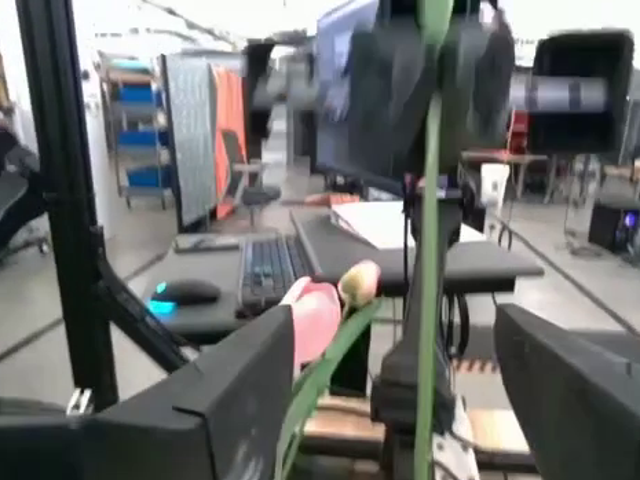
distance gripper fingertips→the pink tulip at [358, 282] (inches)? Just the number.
10.9
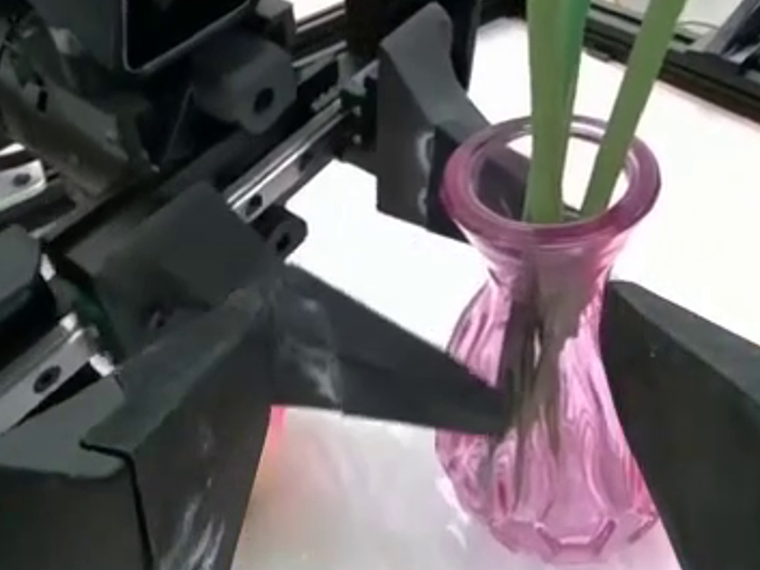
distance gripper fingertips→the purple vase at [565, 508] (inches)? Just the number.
2.8
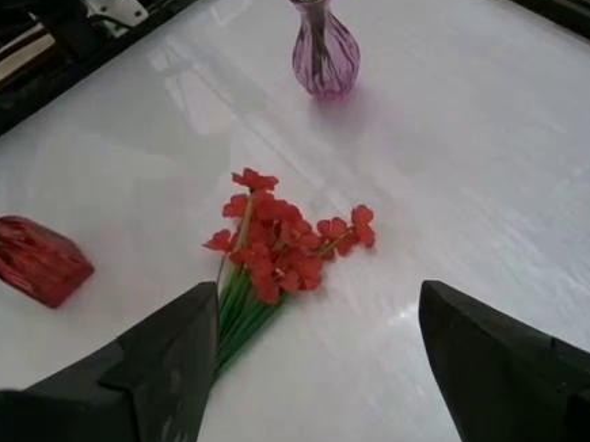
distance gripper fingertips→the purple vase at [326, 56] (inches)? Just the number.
12.8
